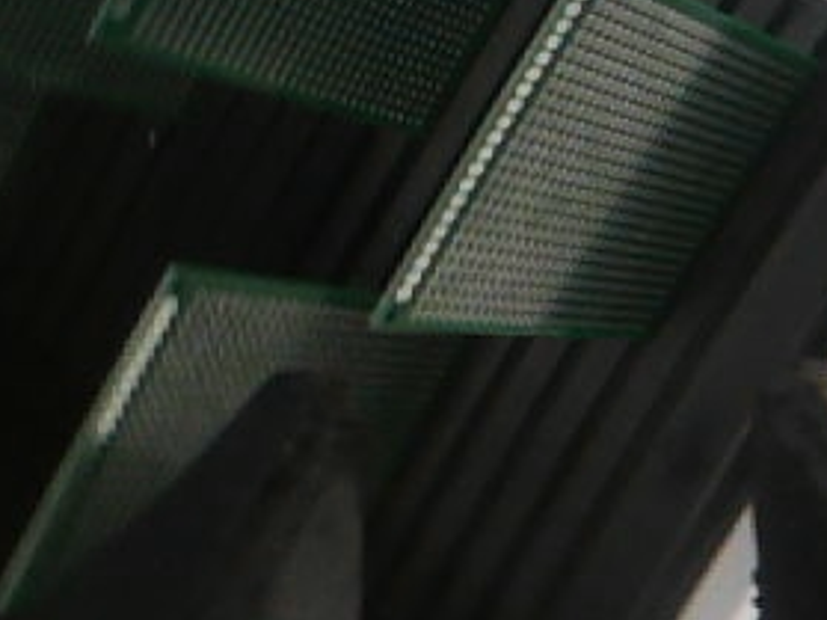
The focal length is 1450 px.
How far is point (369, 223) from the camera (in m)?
0.284
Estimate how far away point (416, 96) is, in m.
0.272
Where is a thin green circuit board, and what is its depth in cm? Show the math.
Position in the image: (615, 149)
Edge pixels: (507, 333), (703, 5)
Apparent size = √((703 - 507)² + (333 - 5)²) = 382 px
True size ≈ 6.0 cm
Distance from the camera = focal length · true size / apparent size = 1450 · 6.0 / 382 = 22.8 cm
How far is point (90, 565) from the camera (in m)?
0.093
